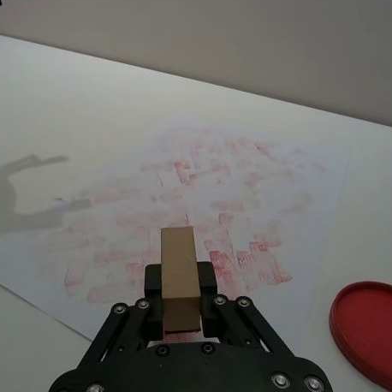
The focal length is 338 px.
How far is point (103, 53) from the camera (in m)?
0.648
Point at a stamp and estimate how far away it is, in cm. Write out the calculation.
Location: (179, 273)
Edges: (177, 228), (183, 332)
Span in pixels = √((183 - 177)² + (332 - 228)²) = 104 px
Actual span ≈ 5.0 cm
Depth = focal length × actual span / span in pixels = 338 × 5.0 / 104 = 16.2 cm
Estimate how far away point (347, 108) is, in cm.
46.4
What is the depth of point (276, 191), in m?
0.299
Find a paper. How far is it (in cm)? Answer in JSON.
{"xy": [222, 196], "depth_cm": 28.9}
